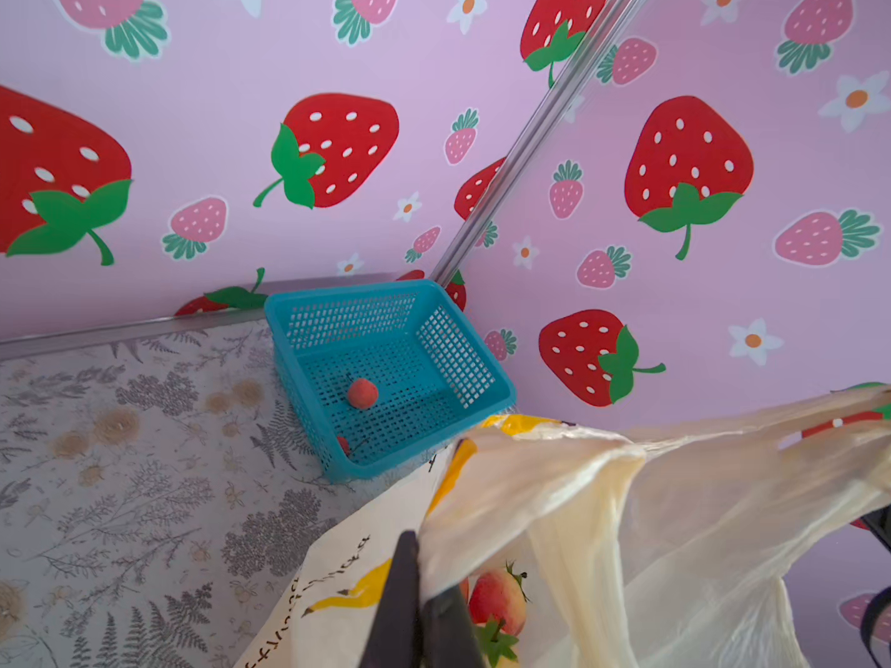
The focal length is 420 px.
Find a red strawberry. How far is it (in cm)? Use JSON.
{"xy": [687, 178], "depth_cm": 64.6}
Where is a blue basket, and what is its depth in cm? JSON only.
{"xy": [392, 334], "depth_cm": 78.9}
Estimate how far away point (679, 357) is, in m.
0.681
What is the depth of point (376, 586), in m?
0.165
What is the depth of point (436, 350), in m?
0.784
